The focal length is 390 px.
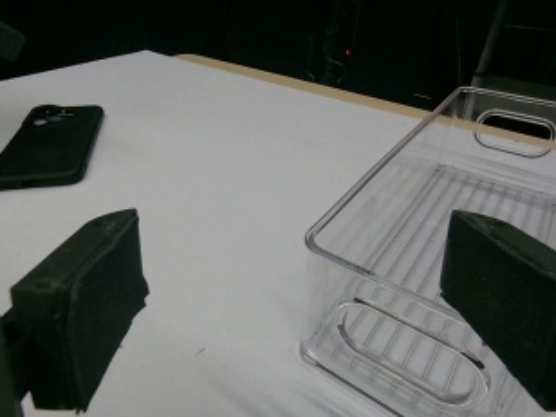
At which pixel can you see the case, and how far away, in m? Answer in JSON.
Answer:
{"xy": [47, 143], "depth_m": 0.355}

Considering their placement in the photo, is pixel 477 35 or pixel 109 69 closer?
pixel 109 69

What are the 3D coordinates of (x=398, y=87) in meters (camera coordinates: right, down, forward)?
(0.578, -0.585, 1.914)

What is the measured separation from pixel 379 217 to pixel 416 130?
0.196 ft

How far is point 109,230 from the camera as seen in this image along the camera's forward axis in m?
0.080

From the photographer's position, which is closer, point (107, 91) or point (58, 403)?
point (58, 403)

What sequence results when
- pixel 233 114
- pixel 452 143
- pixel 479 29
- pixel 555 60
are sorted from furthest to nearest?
pixel 479 29 > pixel 555 60 > pixel 233 114 > pixel 452 143

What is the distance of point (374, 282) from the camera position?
141mm

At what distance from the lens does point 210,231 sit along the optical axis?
27.6cm

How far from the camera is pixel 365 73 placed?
1992mm

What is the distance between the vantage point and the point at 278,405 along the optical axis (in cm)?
17.7

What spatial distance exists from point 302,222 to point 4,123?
1.167 feet

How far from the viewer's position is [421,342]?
0.206 metres

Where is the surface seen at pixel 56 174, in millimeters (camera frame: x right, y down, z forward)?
(-181, -28, 312)

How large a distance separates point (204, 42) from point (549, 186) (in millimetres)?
1578

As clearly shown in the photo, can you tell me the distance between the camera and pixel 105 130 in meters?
0.409

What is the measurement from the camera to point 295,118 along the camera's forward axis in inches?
17.92

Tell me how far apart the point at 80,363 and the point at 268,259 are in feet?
0.635
